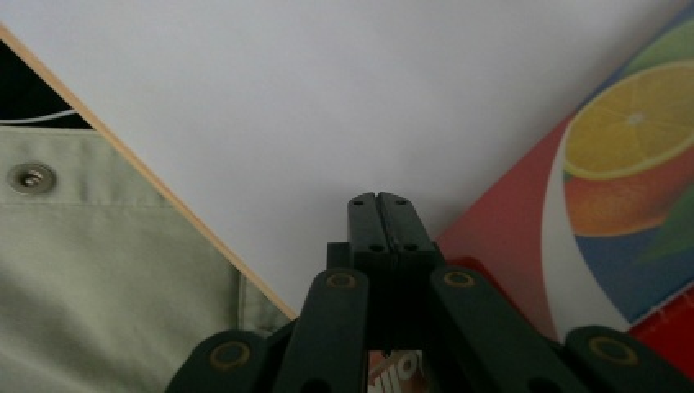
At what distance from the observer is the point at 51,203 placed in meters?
0.189

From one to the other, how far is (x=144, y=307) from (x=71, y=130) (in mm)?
106

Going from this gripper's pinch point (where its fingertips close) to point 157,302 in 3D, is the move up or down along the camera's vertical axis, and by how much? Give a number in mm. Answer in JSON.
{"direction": "down", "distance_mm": 56}

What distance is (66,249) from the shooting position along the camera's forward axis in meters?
0.192

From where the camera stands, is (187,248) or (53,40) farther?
(187,248)

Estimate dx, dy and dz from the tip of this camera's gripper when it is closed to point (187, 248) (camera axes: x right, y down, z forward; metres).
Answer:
(-0.103, 0.024, 0.098)

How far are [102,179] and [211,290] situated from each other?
0.288 ft

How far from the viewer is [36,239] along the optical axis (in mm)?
189

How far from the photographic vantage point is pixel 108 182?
0.195 metres

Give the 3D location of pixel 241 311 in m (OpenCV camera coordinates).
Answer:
(-0.065, 0.072, 0.222)

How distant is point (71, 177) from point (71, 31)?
0.297 feet

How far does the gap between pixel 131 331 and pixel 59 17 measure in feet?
0.541

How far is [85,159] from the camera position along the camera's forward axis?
19.2cm

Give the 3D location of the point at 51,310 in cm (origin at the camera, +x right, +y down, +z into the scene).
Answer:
(-16.2, 6.3, 19.4)

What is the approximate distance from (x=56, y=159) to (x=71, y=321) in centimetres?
9.0

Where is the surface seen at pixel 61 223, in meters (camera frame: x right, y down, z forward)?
(-0.154, 0.015, 0.191)

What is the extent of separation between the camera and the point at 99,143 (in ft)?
0.629

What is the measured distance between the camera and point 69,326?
198 millimetres

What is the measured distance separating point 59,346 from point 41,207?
7.9cm

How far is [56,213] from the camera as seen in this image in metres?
0.190

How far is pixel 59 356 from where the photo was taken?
0.198 meters

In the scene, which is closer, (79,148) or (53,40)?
(53,40)

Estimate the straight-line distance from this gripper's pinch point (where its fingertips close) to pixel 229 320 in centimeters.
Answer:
15.2
